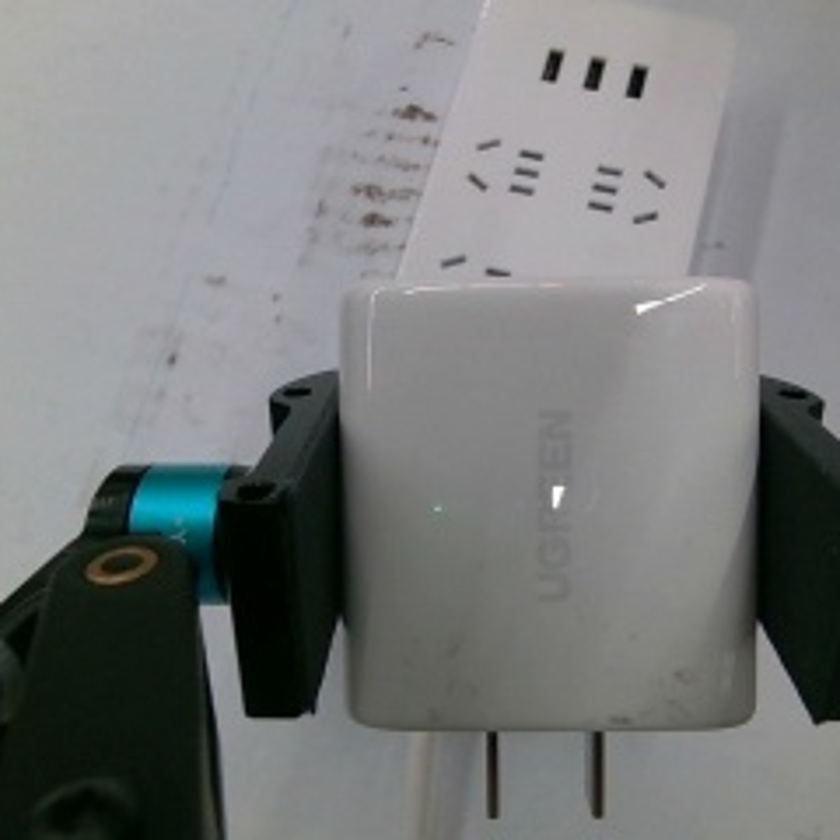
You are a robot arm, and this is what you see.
### the white charger block at pixel 547,397 how wide
Measure in m.
Roughly 0.048 m.

